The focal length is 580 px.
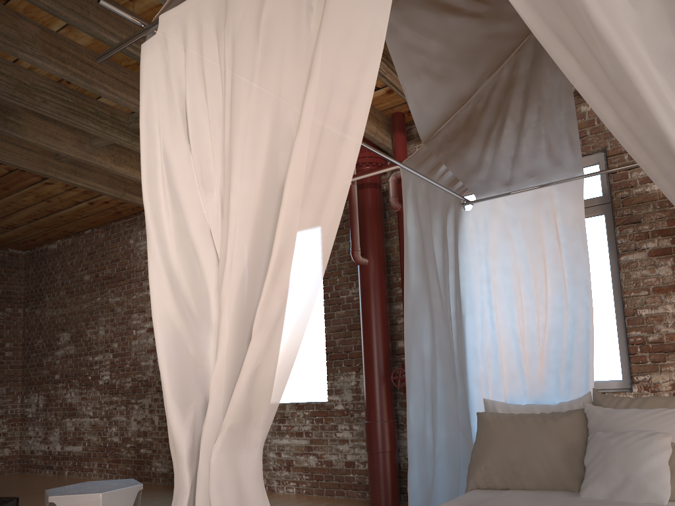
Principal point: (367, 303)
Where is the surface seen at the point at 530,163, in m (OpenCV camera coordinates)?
(0.88, -0.75, 3.12)

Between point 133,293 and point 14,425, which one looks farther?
point 14,425

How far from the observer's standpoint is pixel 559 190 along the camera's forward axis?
320 centimetres

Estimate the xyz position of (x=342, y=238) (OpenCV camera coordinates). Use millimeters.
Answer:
(-235, -624, 5625)

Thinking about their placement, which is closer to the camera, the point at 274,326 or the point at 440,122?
the point at 274,326

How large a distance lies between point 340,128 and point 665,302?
3491mm

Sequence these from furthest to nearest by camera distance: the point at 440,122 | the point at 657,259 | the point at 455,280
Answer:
the point at 657,259
the point at 455,280
the point at 440,122

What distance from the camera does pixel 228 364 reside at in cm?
136

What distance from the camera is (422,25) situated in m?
2.50

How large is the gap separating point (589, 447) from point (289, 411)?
366 centimetres

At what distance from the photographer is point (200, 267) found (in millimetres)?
1519

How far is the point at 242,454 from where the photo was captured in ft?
4.65

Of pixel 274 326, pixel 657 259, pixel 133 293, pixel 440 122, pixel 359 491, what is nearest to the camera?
pixel 274 326

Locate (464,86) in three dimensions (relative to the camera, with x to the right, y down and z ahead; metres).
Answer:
(0.44, -0.99, 2.65)

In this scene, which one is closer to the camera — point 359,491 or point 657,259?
point 657,259

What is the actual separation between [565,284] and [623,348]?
1.41 m

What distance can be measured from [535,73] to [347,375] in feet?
11.2

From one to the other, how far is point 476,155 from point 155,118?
6.20ft

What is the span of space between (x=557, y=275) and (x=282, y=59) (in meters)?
2.22

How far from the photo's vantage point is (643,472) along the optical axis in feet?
7.92

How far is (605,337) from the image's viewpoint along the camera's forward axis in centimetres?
430

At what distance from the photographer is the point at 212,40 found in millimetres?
1502

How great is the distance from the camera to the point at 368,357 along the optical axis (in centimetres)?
497
